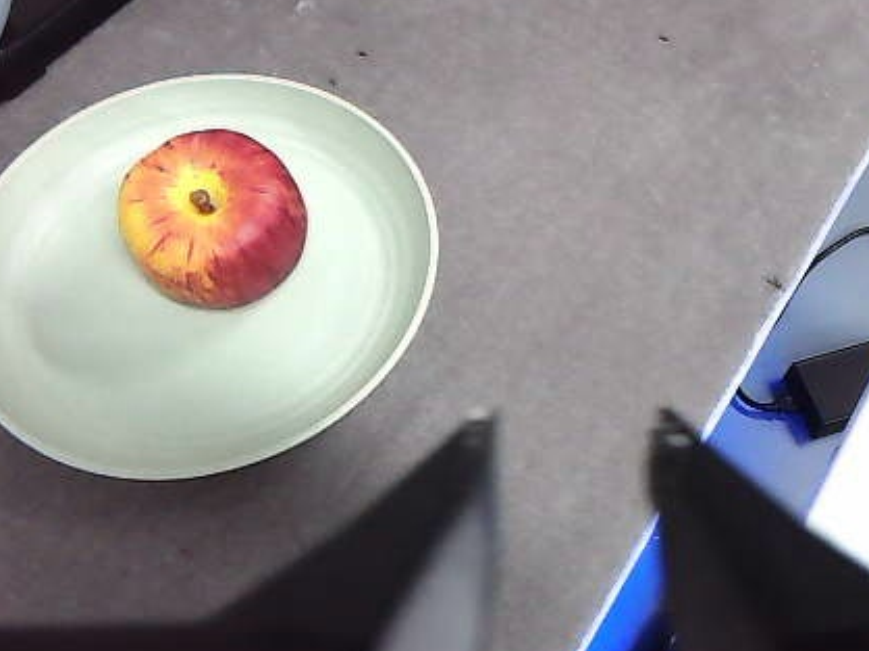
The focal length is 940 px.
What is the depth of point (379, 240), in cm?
43.2
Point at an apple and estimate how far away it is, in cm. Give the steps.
Location: (211, 209)
Endpoints: (167, 144), (261, 295)
Size in pixels = √((261 - 167)² + (295 - 144)²) = 178 px
True size ≈ 7.2 cm
Distance from the camera = focal length × true size / size in pixels = 940 × 7.2 / 178 = 38.0 cm
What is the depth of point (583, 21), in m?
0.524
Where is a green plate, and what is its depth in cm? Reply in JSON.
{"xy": [127, 383], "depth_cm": 39.7}
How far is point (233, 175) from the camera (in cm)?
38.9
